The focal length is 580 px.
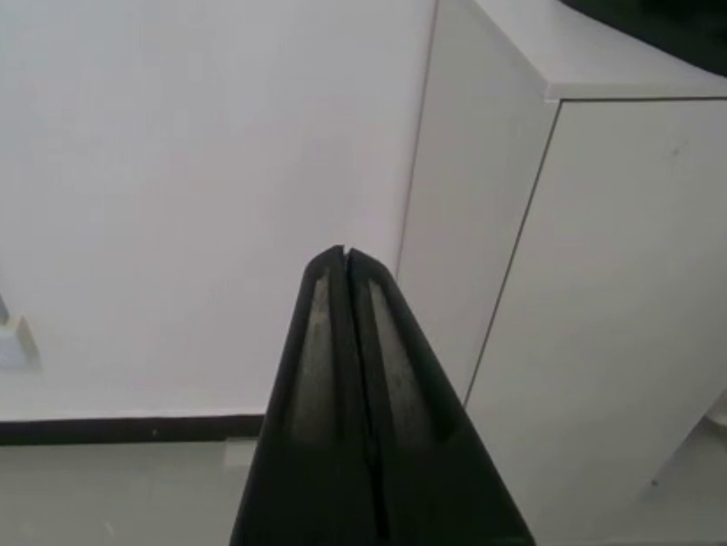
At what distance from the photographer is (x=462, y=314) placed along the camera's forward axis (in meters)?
0.510

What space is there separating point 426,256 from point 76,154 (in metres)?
0.401

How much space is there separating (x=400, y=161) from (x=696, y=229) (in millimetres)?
328

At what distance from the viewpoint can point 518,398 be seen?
0.525 metres

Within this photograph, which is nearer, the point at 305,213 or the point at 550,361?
the point at 550,361

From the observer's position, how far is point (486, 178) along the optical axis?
1.439 ft

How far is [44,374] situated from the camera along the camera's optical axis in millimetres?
820

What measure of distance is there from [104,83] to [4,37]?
0.326 ft

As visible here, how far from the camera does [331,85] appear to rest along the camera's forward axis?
609 millimetres

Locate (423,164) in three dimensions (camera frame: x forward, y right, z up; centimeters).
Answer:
(62.4, 6.0, 11.4)

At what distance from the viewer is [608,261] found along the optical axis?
0.427m

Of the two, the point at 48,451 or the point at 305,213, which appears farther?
the point at 48,451

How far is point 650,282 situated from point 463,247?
14.0cm

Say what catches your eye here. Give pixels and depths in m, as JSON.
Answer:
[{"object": "cabinet", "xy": [653, 286], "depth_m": 0.452}]

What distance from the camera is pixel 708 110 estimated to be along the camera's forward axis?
1.176ft

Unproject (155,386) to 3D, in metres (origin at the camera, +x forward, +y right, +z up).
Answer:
(0.868, -0.328, -0.179)

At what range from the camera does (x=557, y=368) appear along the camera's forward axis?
1.650ft

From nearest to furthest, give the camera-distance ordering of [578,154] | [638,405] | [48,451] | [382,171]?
[578,154]
[638,405]
[382,171]
[48,451]
